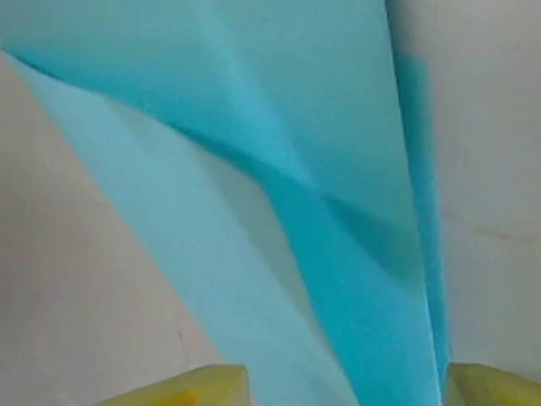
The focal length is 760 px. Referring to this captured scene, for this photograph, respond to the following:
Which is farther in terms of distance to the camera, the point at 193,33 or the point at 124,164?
the point at 124,164

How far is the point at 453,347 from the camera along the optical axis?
0.348 ft

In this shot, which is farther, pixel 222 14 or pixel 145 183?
pixel 145 183

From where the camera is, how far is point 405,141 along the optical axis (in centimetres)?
9.9

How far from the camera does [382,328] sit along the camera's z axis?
0.112 meters

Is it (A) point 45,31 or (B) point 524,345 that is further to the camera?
(A) point 45,31

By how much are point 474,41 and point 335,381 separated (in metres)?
0.062

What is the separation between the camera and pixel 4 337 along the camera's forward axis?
206 millimetres

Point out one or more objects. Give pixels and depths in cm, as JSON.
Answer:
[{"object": "paper", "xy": [226, 18], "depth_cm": 11.3}]

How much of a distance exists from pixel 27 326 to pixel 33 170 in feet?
0.155

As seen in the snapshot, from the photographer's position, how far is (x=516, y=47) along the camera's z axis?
8.4 centimetres

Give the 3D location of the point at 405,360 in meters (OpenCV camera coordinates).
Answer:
(0.020, 0.023, 0.111)

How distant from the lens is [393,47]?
0.095 m

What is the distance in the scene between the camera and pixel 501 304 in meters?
0.098

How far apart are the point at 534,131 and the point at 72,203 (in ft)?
0.340

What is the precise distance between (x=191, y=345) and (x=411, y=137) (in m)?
0.071

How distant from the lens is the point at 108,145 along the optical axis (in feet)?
0.476

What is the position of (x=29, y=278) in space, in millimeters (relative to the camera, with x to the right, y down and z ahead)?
(-56, 17, 185)
